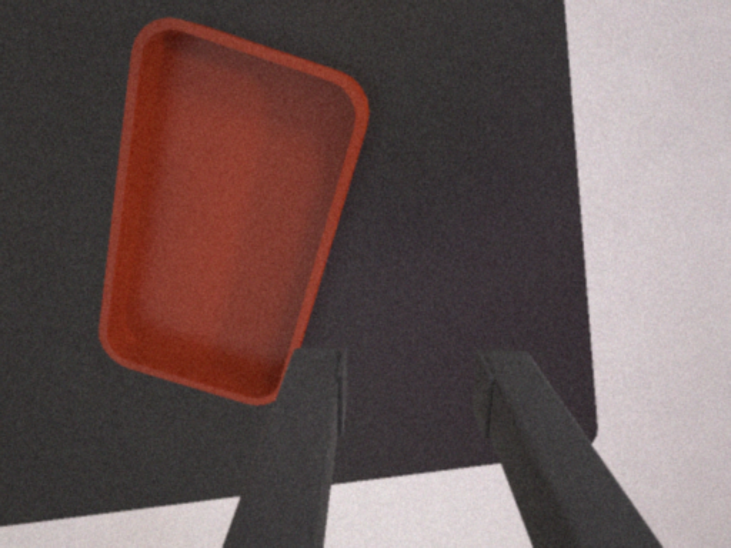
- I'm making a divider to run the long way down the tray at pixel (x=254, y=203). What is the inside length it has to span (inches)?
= 5.2
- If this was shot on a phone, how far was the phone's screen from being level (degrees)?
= 22
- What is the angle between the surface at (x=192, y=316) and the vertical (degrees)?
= 90
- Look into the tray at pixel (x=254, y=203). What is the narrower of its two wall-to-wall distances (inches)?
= 2.9
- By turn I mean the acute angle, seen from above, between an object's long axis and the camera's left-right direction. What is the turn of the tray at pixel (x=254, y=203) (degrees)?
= 73
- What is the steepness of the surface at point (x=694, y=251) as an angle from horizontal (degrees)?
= 0
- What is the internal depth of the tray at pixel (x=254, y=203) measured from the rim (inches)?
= 0.6
